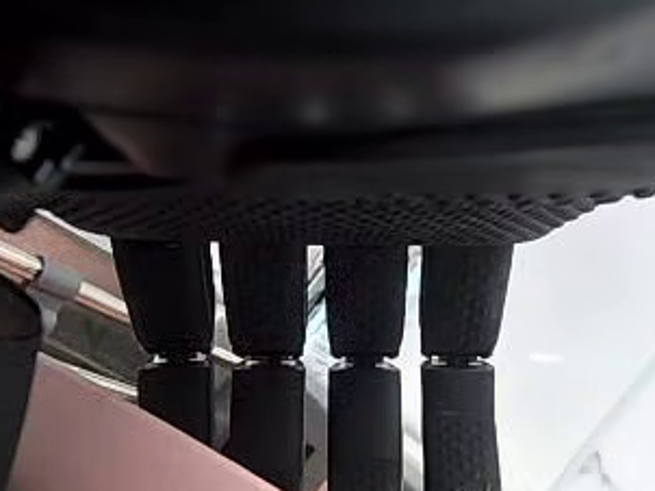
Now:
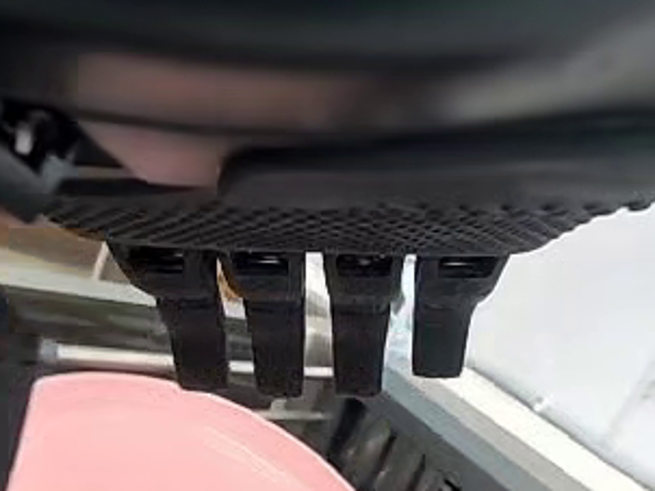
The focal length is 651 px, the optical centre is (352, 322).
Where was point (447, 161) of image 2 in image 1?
on the gripper
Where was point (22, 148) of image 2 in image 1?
on the gripper
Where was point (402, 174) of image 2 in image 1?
on the gripper
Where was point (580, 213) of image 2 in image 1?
on the gripper
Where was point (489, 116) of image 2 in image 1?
on the gripper
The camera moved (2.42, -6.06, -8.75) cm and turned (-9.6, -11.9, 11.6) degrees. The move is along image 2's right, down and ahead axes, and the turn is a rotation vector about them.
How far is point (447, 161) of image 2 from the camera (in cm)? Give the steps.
Same point in image 1: it moves with the camera, so can't triangulate
Depth ≈ 6.3 cm
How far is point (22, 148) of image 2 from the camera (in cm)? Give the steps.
Same point in image 1: it moves with the camera, so can't triangulate
Depth ≈ 6.1 cm
